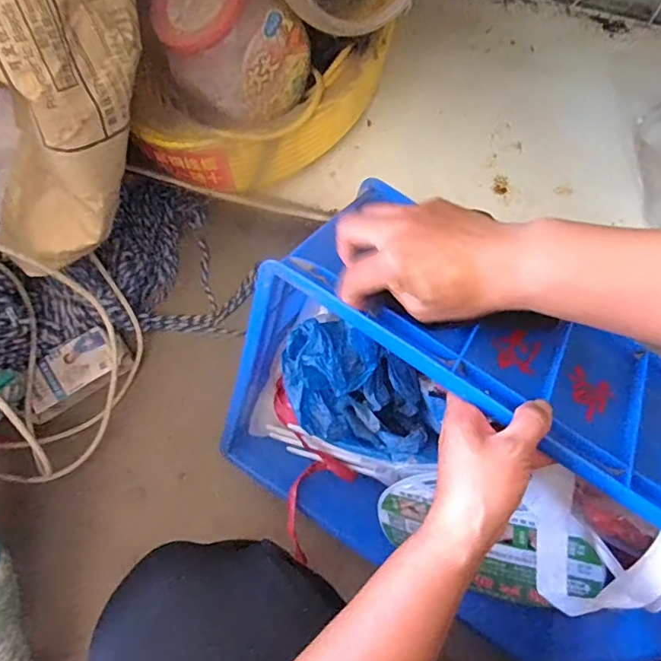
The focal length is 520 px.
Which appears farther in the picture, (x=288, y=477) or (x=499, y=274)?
(x=288, y=477)

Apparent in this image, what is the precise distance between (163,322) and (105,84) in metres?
0.35

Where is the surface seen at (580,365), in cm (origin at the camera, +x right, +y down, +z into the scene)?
(21.1, 3.0, 42.1)

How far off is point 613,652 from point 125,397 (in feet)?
2.08

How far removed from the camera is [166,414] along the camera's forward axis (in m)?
0.73

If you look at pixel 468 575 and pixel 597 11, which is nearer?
pixel 468 575

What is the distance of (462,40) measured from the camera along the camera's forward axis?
26.73 inches

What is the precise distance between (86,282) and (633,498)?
0.64m

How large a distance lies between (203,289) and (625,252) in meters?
0.60

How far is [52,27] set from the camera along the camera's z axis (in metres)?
0.42

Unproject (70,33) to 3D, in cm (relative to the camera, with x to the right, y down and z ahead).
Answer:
(-20.7, -23.8, 43.5)

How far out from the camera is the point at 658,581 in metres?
0.35

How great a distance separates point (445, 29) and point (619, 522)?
0.63 m

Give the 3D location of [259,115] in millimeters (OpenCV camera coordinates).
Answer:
(-78, -240, 589)

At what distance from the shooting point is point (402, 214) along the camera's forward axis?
0.33 metres

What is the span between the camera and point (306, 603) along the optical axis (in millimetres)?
421

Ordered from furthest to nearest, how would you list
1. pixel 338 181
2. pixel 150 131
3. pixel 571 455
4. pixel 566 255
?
1. pixel 338 181
2. pixel 150 131
3. pixel 571 455
4. pixel 566 255

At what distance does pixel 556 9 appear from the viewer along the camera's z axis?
690 mm

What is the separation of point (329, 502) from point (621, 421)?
13.68 inches

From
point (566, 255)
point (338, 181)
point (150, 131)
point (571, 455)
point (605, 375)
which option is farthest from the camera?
point (338, 181)

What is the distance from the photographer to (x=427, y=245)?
1.019 feet

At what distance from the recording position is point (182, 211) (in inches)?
30.81

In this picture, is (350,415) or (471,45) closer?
(350,415)
